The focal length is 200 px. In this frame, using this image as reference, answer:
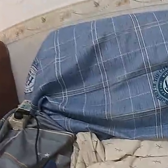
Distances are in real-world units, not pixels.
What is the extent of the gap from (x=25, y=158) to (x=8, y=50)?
0.806 m

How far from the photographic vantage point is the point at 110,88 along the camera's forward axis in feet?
2.227

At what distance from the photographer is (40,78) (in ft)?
2.429

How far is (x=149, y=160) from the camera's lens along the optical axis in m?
0.514

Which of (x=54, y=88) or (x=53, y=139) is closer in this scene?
(x=53, y=139)

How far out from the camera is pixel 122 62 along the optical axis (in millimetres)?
667

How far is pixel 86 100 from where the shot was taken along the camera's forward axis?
68.8 centimetres

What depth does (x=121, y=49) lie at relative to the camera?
0.672 m

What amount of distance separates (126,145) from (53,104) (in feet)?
0.939

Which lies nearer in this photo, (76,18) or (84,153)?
(84,153)

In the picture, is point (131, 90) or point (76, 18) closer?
point (131, 90)

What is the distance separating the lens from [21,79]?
1155 millimetres

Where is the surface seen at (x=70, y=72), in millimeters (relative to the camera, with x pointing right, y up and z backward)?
(-50, 39, -704)

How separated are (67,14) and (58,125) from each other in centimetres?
58.3

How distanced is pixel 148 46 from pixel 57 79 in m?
0.338

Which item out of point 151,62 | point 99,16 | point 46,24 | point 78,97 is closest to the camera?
point 151,62

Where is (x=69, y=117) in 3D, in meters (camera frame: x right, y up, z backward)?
(-0.052, -0.113, -0.675)

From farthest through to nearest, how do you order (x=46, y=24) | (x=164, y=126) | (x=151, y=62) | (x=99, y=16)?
(x=46, y=24), (x=99, y=16), (x=151, y=62), (x=164, y=126)

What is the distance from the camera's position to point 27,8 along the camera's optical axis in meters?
1.044

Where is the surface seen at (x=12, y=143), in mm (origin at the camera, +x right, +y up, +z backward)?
(-228, -172, -558)

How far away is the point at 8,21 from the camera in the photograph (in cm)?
109.8

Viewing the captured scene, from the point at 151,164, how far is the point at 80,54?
0.437m

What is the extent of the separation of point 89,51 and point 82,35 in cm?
8.6
